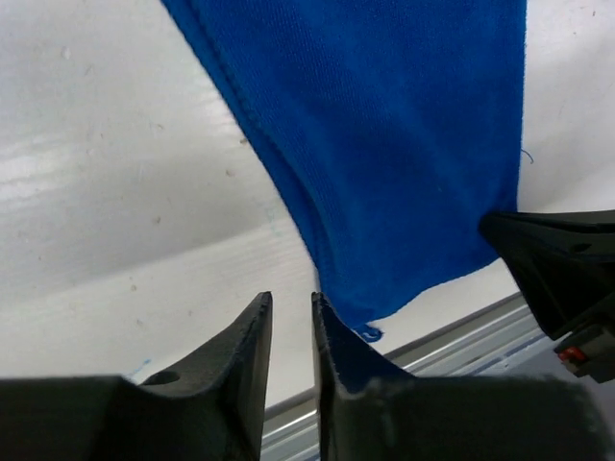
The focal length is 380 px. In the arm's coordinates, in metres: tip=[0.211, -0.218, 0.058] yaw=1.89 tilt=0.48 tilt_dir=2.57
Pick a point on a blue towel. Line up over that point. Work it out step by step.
Blue towel: at (377, 108)
Where the gripper would land: (260, 237)
Gap right in the picture ~ 0.057 m
Gap up in the picture ~ 0.058 m
Picture right, in the arm's axes = (cos(yaw), sin(yaw)) = (cos(1.89), sin(1.89)) = (-0.314, 0.949)
Picture up, in the arm's axes = (-sin(yaw), cos(yaw)) = (-0.949, -0.314)
Move = gap right * picture right + gap up * picture up = 0.057 * (-0.314, 0.949) + 0.058 * (-0.949, -0.314) = (-0.073, 0.036) m
New position = tip + move = (0.211, -0.218) + (-0.073, 0.036) = (0.138, -0.182) m
Distance to move = sqrt((-0.073)**2 + 0.036**2) = 0.081 m
Lined up already (within 0.02 m)? 0.081 >= 0.02, so no
